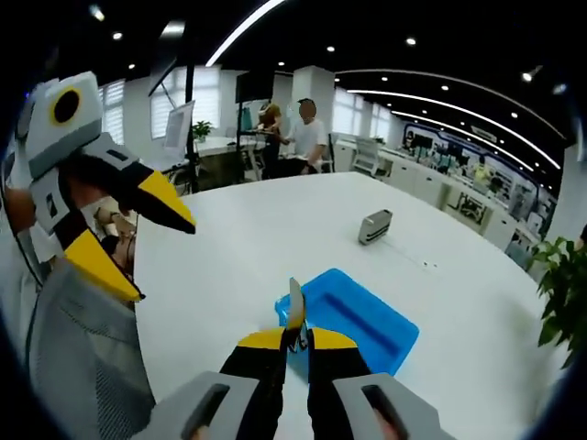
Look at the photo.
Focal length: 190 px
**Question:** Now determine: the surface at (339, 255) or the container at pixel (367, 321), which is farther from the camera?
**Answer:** surface at (339, 255)

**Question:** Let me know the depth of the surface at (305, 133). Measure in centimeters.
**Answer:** 185

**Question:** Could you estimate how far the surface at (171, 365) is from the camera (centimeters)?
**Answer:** 17

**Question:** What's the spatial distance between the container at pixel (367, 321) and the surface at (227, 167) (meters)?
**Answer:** 2.59

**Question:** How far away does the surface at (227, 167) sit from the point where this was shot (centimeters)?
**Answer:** 241

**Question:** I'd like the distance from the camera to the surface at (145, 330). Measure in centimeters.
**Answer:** 20

